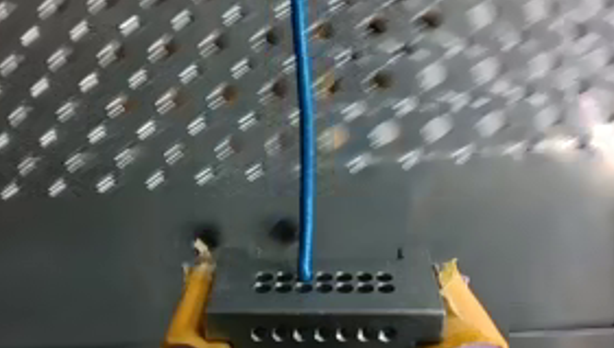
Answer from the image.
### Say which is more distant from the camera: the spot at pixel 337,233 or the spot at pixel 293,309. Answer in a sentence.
Seen from the camera, of the spot at pixel 337,233 and the spot at pixel 293,309 the further one is the spot at pixel 337,233.

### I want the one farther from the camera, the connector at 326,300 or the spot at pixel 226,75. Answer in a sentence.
Of the connector at 326,300 and the spot at pixel 226,75, the one with the larger depth is the spot at pixel 226,75.

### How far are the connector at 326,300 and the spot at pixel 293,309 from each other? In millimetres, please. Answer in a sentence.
The distance from the connector at 326,300 to the spot at pixel 293,309 is 6 mm.

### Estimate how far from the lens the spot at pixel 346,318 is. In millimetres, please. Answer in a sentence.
The range from the camera to the spot at pixel 346,318 is 111 mm.

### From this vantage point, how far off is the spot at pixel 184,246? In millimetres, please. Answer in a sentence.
The spot at pixel 184,246 has a depth from the camera of 260 mm.

